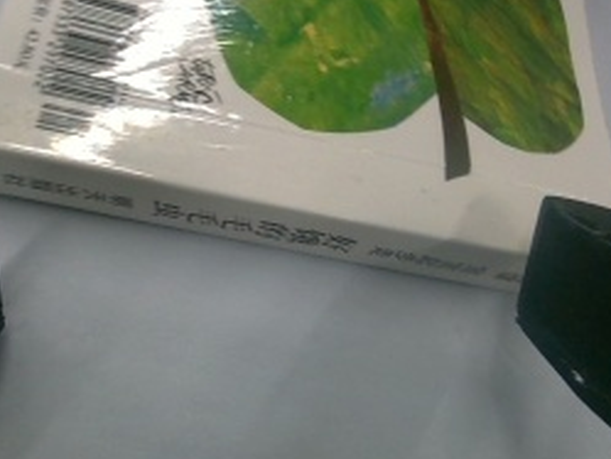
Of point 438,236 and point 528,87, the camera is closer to point 438,236.
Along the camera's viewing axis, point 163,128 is 9.2 cm out.
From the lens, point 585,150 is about 11.5 cm away.
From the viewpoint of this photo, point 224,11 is 10.1 cm away.
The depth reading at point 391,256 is 11.0 cm.
